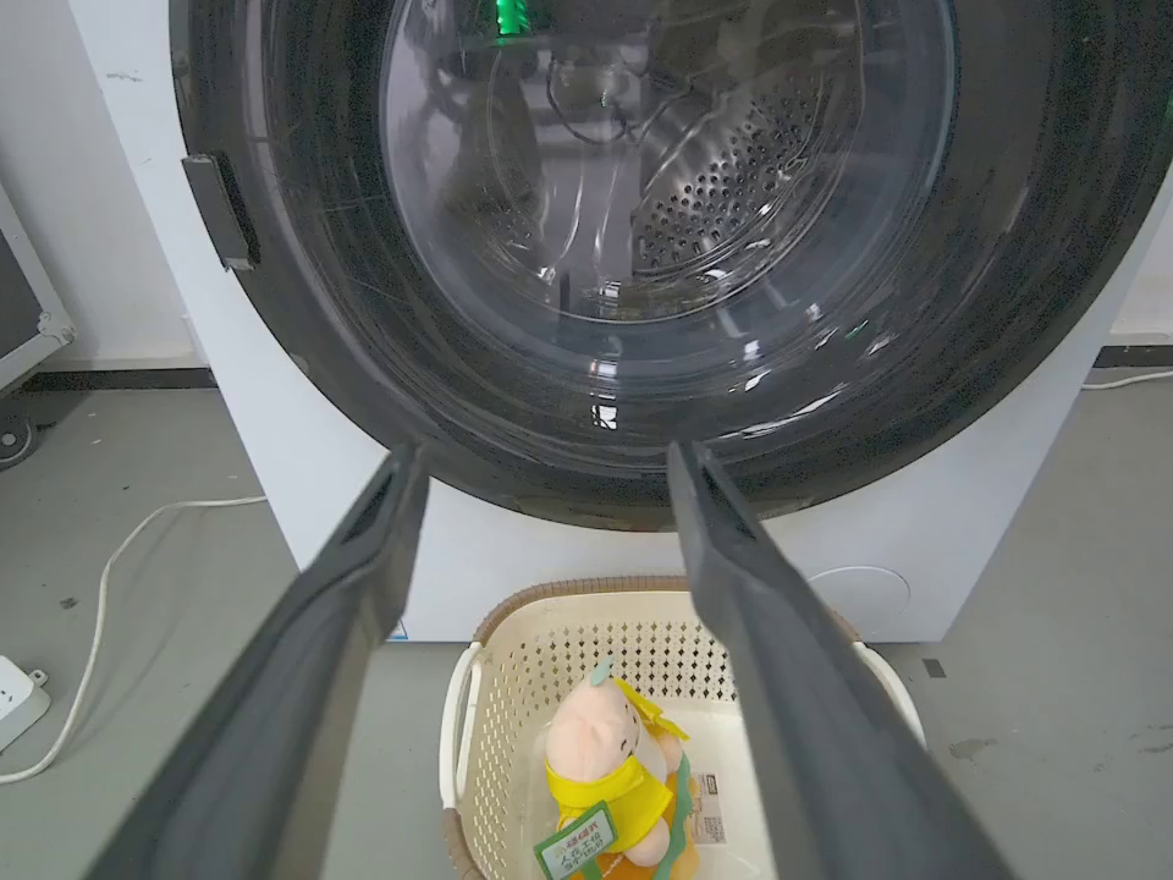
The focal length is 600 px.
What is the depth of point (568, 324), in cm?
42.5
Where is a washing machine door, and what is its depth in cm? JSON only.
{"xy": [1022, 307], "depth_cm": 31.2}
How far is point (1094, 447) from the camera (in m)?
0.819
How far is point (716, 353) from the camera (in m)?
0.415
